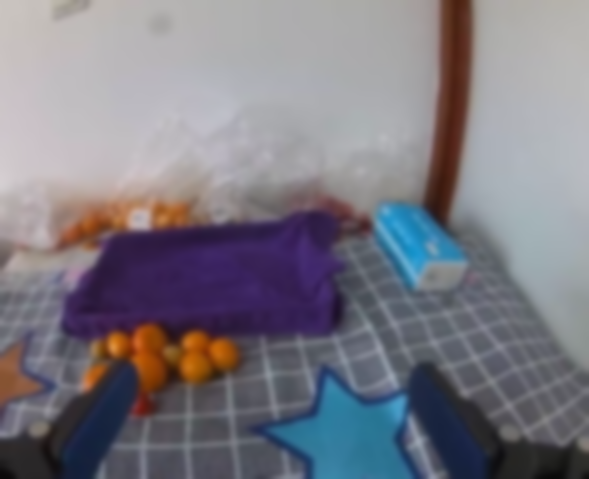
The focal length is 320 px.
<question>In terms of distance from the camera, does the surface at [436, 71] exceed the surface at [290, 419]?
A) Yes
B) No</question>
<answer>A</answer>
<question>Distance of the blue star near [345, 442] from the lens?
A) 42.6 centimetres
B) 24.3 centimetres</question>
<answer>B</answer>
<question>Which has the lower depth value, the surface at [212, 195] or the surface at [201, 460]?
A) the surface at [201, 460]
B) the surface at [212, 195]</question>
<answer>A</answer>
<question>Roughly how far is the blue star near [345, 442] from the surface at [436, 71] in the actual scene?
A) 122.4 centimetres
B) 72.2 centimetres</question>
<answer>B</answer>
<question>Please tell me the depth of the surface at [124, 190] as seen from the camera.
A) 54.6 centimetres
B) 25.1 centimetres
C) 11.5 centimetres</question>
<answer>A</answer>
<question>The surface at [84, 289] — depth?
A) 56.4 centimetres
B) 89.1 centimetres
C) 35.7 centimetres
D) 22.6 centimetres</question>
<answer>C</answer>
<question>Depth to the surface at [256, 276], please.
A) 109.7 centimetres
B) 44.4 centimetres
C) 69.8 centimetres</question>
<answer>B</answer>
